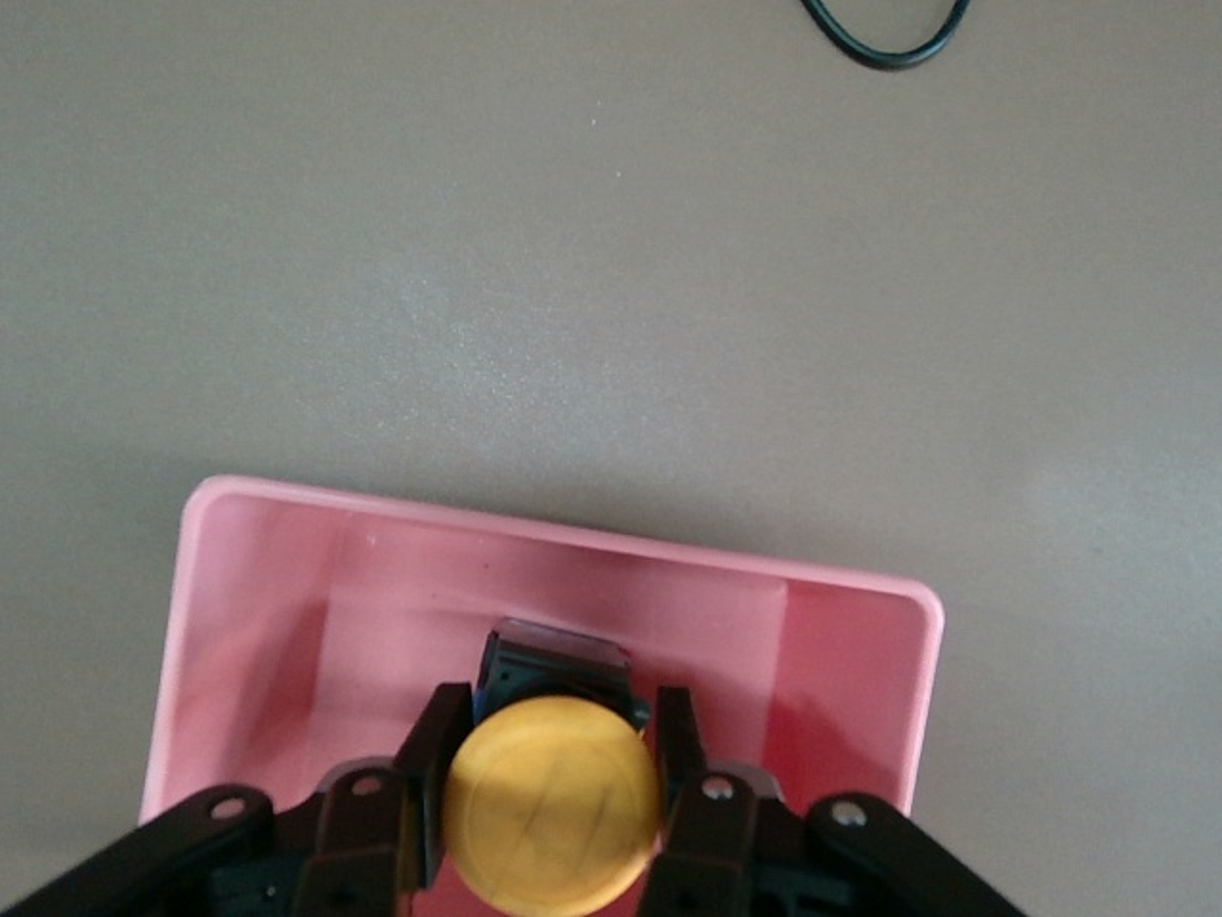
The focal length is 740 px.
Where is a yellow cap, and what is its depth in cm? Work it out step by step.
Position in the image: (548, 816)
Opposite edges: (443, 807), (657, 807)
Apparent size = 657 − 443 = 214 px
Actual size ≈ 3.7 cm
Depth = focal length × actual size / apparent size = 740 × 3.7 / 214 = 12.8 cm
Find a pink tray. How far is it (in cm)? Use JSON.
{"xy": [325, 606], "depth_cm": 20.0}
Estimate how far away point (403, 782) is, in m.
0.118
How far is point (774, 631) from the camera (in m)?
0.213
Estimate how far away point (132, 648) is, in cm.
19.9
